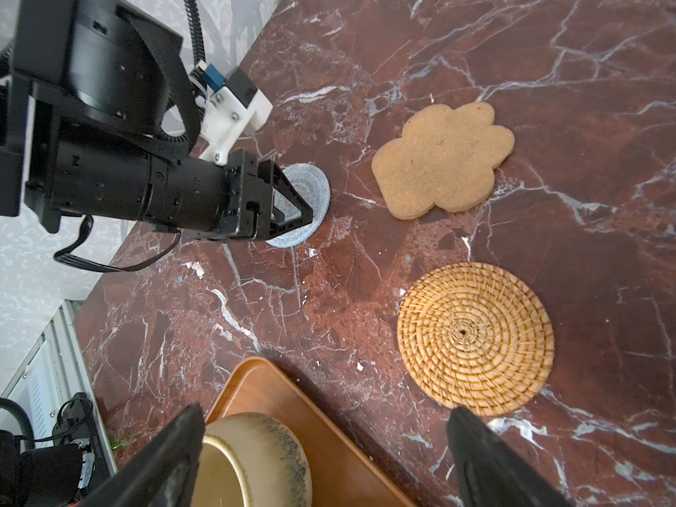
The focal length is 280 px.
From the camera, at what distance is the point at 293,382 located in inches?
10.90

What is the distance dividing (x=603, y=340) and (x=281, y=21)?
1.992 feet

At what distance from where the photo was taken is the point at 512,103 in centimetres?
27.7

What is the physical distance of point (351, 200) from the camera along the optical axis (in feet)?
1.04

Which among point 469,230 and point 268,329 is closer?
point 469,230

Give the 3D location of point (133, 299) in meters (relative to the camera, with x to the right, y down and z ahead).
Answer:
(-0.325, 0.068, 0.434)

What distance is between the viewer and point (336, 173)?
0.34m

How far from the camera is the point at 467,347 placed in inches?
8.77

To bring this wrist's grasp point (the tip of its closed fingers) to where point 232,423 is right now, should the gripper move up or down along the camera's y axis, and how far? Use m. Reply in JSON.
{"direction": "down", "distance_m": 0.067}

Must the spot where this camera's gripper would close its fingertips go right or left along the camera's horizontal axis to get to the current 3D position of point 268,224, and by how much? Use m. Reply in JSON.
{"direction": "left", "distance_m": 0.053}

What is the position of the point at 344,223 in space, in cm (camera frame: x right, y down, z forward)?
(0.5, -3.0, 31.2)

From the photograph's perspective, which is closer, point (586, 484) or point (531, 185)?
point (586, 484)

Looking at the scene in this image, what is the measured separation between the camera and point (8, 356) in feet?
1.65

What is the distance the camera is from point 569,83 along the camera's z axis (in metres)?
0.26

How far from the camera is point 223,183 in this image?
0.758 feet

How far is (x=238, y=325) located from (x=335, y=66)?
35.2cm

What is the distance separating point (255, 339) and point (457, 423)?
259 millimetres

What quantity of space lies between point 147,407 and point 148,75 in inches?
14.28

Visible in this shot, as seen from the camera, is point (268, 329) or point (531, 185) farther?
point (268, 329)

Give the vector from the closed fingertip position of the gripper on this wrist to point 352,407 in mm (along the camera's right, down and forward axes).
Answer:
(19, 74, 154)

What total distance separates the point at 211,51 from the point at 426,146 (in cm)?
49.2

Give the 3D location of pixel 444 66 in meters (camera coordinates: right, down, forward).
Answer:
(0.116, -0.193, 0.324)

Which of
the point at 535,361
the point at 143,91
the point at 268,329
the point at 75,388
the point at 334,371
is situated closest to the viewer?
the point at 143,91

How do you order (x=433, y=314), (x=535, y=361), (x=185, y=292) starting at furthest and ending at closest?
(x=185, y=292) > (x=433, y=314) > (x=535, y=361)

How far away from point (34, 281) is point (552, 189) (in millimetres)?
767

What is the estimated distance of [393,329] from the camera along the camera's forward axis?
255mm

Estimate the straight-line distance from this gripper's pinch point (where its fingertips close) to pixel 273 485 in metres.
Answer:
0.13
